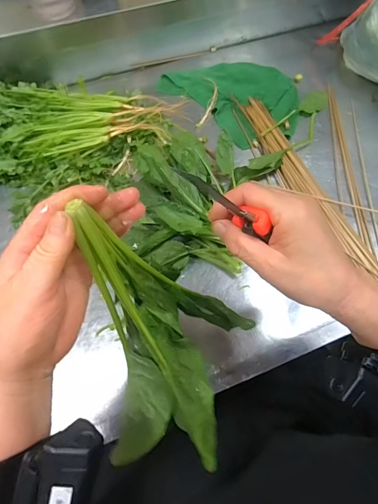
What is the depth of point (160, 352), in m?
0.241
